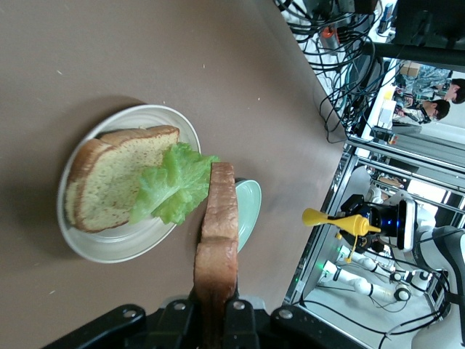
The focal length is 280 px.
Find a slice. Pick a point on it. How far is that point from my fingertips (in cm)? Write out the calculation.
Where the fingertips would meet: at (217, 284), depth ~ 16.4 cm
Slice: at (109, 165), depth ~ 27.0 cm
Forward = object depth - fingertip depth = 27.0 - 16.4 = 10.6 cm
Right of the fingertips ~ -11.1 cm
Down from the fingertips ~ -7.4 cm
Straight-line distance = sqrt(forward**2 + right**2 + down**2) = sqrt(10.6**2 + (-11.1)**2 + (-7.4)**2) = 17.0 cm
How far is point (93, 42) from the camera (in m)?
0.26
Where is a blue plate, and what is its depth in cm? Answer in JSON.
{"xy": [248, 189], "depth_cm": 60.2}
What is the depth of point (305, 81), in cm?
69.6
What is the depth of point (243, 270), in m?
0.81
